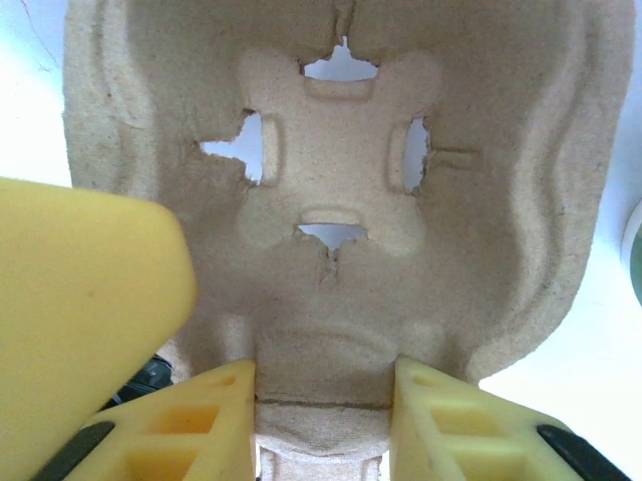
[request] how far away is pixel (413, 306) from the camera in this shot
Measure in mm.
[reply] 94 millimetres
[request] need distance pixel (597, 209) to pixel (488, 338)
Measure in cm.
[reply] 3.3 centimetres
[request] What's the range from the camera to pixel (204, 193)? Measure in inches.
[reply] 3.7 inches
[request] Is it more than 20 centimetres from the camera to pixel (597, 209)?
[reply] no
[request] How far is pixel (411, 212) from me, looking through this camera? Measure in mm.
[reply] 107 millimetres
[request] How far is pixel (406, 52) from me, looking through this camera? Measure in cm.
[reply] 9.9 centimetres
